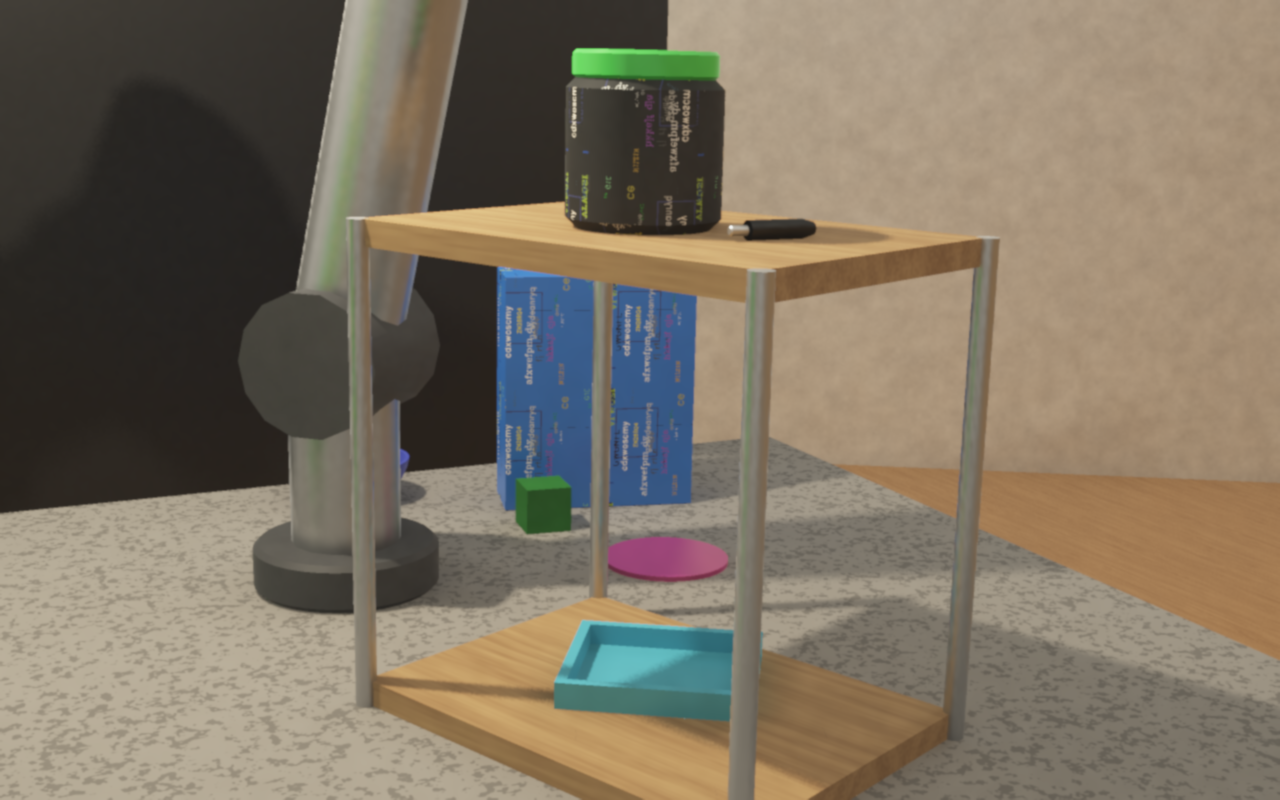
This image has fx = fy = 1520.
The range from the camera to the jar near (644, 142) is 31in.
The distance of the plug near (773, 229) from the block near (543, 504) is about 20in.
Measured from the camera, the plug near (773, 229) is 31in away.
The distance from the camera to the box near (562, 388) is 51in.
